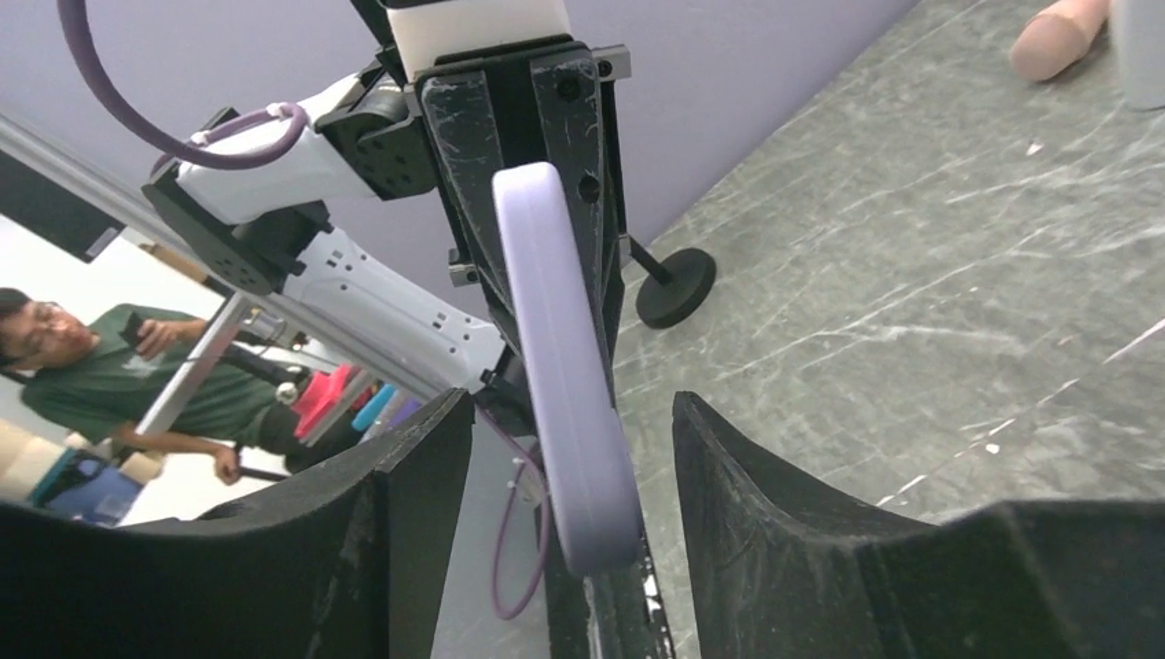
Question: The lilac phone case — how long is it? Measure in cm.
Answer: 7.0cm

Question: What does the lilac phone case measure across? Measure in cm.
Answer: 1.2cm

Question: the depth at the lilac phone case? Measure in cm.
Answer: 9.2cm

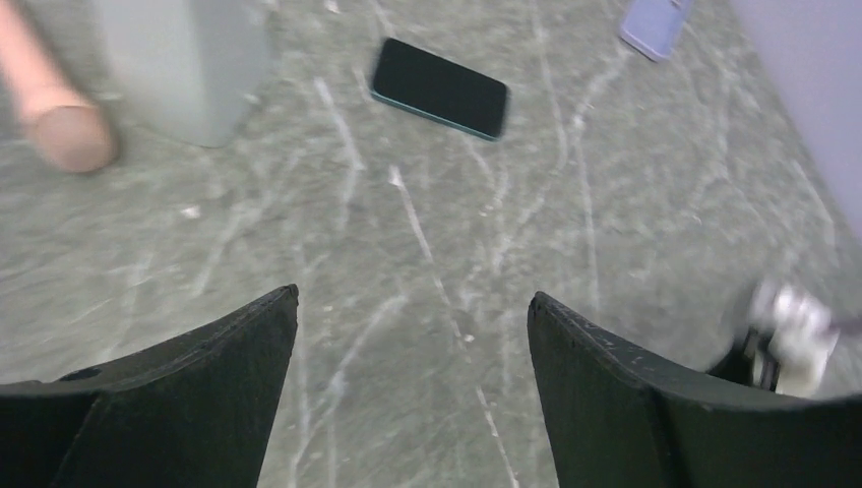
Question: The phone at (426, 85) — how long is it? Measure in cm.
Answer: 14.1cm

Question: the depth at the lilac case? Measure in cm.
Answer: 58.4cm

